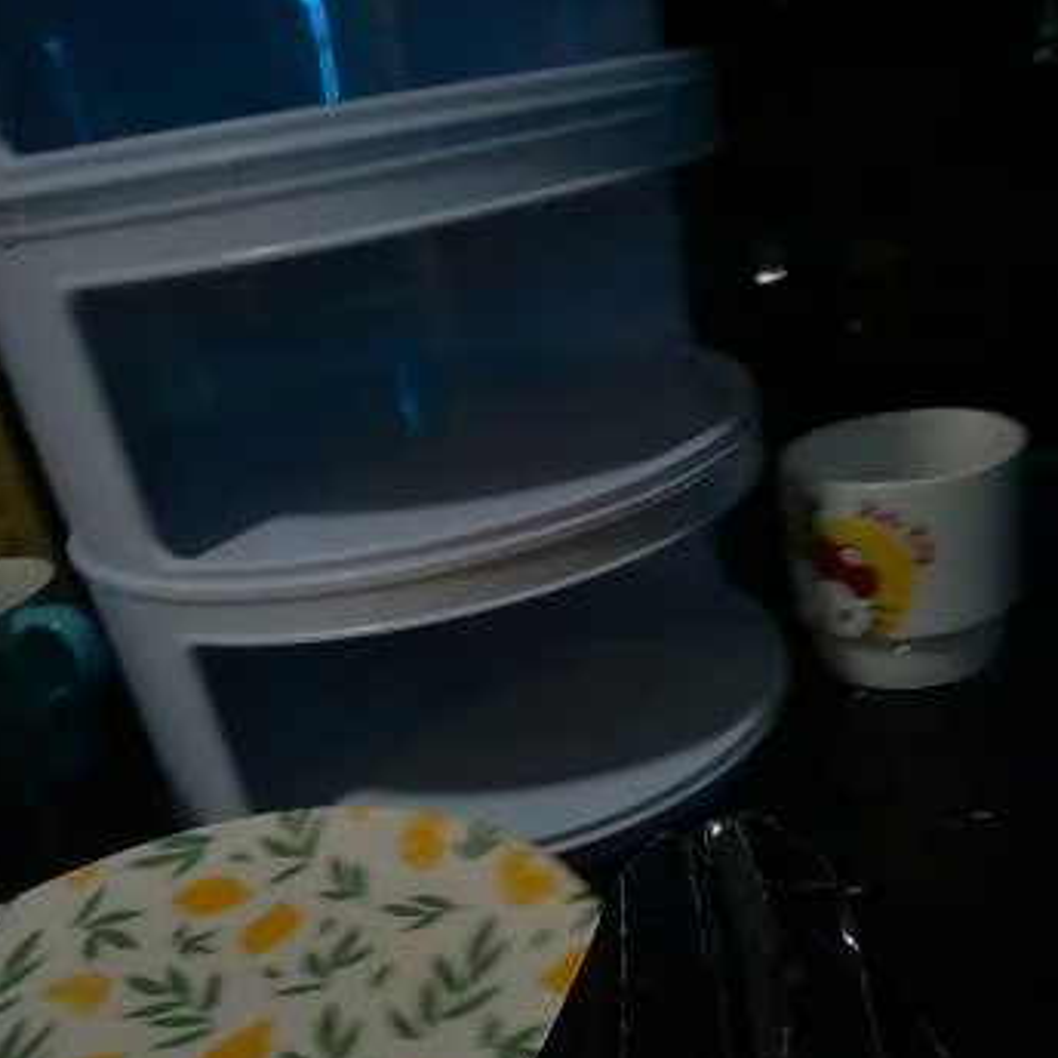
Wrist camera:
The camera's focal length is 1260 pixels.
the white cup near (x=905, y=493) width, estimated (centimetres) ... 8
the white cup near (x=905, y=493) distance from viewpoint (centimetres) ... 41
